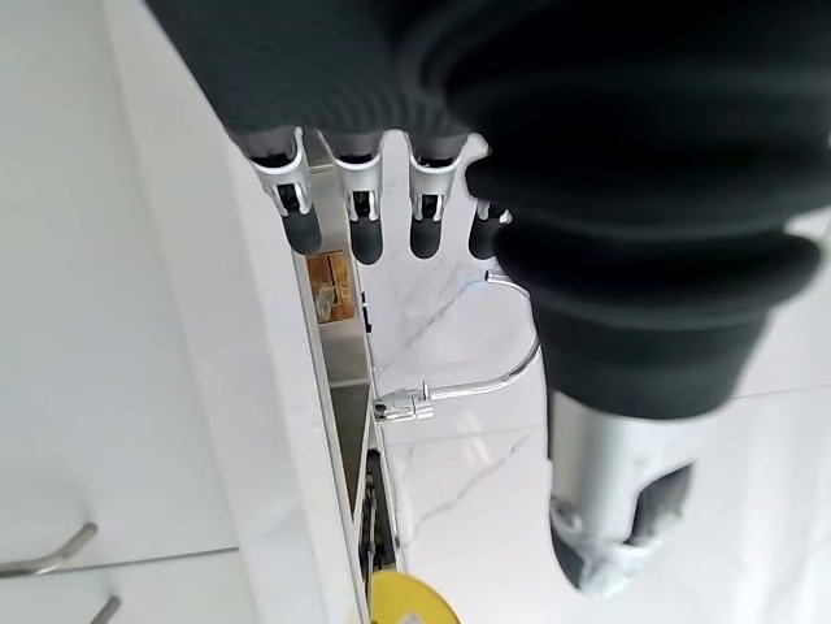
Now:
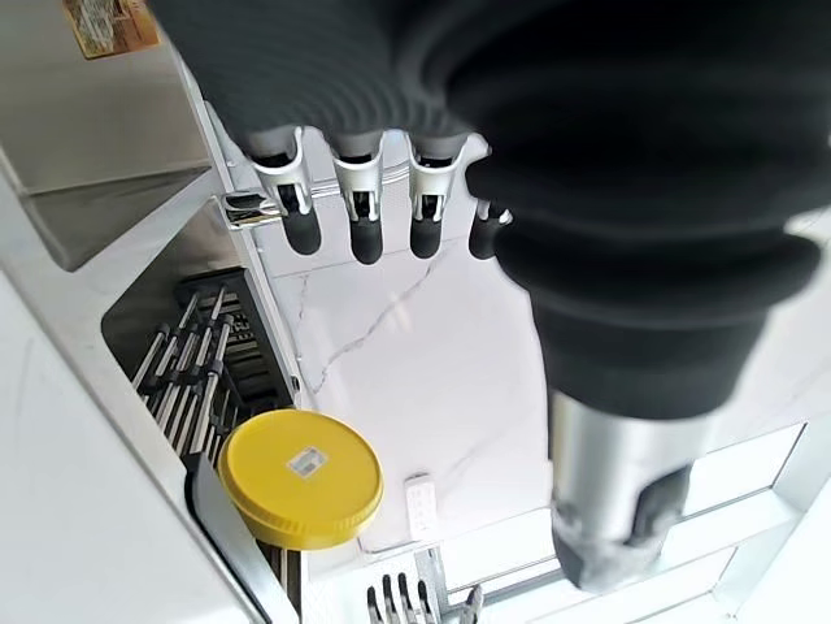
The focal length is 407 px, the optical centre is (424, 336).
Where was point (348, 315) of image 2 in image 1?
[442, 481]
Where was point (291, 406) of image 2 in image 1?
[393, 565]
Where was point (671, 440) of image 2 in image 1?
on the gripper
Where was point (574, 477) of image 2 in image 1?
on the gripper
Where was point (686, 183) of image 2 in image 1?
on the gripper
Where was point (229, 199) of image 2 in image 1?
[377, 404]
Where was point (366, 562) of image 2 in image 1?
out of view
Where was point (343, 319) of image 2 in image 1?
[437, 484]
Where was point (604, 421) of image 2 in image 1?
on the gripper
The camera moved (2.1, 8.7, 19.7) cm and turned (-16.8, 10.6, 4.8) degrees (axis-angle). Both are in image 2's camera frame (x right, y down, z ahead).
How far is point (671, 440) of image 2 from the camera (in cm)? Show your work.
Same point in image 1: it moves with the camera, so can't triangulate
Estimated depth ≈ 6.6 cm
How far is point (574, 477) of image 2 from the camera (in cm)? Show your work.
Same point in image 1: it moves with the camera, so can't triangulate
Estimated depth ≈ 7.9 cm
